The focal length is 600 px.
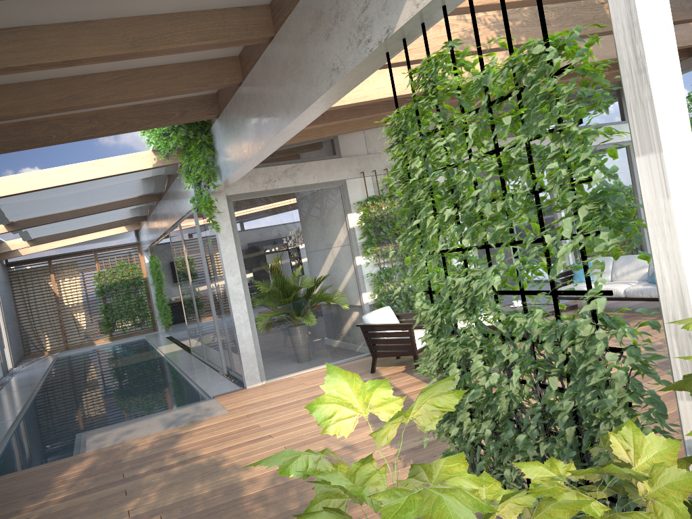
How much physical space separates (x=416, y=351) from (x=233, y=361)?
3.26 metres

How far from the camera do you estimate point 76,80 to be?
523 cm

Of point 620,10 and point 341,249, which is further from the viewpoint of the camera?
point 341,249

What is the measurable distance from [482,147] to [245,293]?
19.8 feet

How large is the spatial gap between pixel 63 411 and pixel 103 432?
2.73 metres

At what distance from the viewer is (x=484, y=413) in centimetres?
307

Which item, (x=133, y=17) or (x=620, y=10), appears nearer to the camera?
(x=620, y=10)

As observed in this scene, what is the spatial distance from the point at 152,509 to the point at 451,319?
2901 millimetres

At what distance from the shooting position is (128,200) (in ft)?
42.4

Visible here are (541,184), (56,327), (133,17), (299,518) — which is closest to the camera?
(299,518)

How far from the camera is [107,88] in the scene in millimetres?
5326

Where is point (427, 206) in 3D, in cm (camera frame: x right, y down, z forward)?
(42, -27, 307)

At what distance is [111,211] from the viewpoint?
13.9m

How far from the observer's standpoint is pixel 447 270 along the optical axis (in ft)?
10.3

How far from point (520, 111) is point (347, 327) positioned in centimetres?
682

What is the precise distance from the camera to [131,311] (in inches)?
797

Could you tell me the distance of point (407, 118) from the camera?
3208 mm

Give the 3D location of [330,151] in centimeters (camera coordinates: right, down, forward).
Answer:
(-23, -161, 891)

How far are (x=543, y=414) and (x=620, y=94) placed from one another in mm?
10260

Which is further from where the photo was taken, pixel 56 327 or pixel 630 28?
pixel 56 327

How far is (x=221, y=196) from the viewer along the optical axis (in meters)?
8.20

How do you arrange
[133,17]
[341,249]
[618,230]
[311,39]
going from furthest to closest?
[341,249]
[133,17]
[311,39]
[618,230]

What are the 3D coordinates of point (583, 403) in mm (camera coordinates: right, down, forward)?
(949, 576, 2394)
